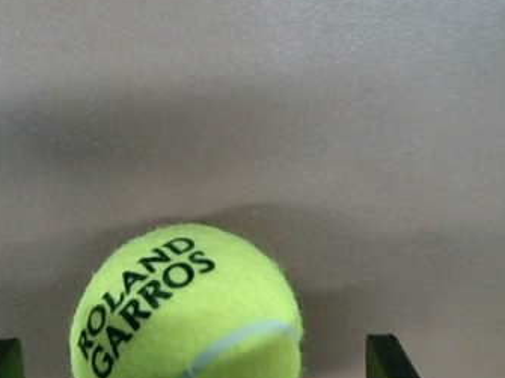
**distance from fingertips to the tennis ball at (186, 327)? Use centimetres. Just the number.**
2.5

